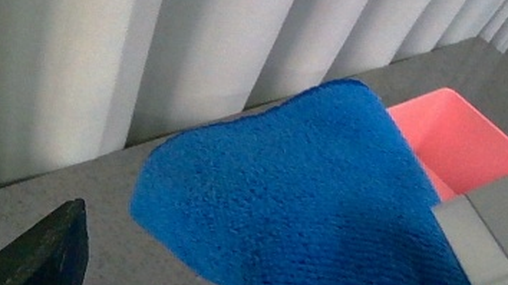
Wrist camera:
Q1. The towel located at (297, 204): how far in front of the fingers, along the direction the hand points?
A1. 43mm

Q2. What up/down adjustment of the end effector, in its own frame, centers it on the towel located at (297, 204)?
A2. down by 31mm

